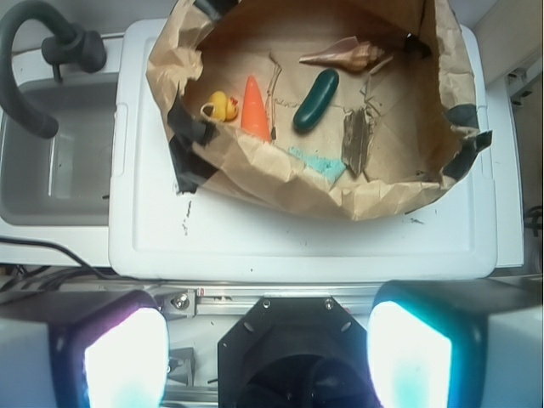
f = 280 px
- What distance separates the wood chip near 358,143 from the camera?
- 0.298 meters
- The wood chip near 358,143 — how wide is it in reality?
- 0.028 meters
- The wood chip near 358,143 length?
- 0.071 meters
